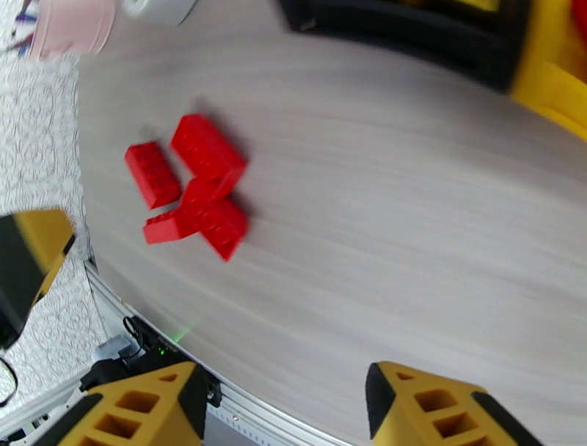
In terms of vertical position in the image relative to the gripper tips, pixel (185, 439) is further down.
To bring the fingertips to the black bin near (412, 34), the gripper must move 0.050 metres to the right, 0.110 metres up and 0.074 metres forward.
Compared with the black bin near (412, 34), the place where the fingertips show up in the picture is lower.
